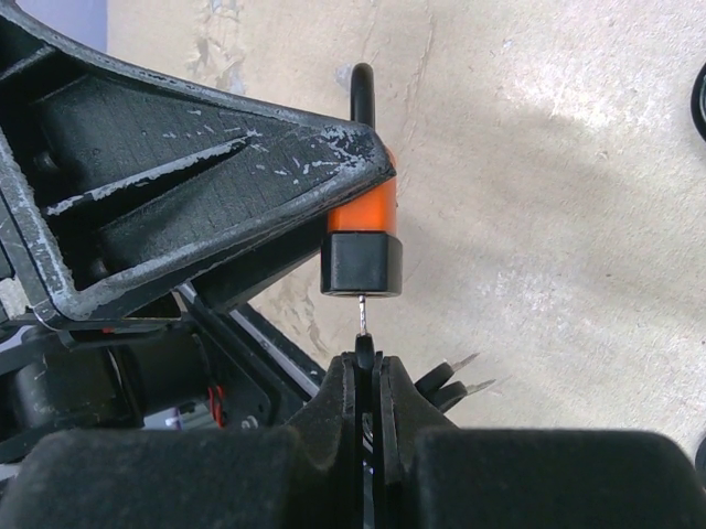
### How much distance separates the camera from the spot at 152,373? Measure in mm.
365 mm

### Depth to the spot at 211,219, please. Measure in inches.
4.7 in

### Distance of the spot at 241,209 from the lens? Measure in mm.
120 mm

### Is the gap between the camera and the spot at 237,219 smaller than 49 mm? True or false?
false

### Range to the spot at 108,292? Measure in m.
0.106 m

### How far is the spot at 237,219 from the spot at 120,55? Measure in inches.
17.3 in

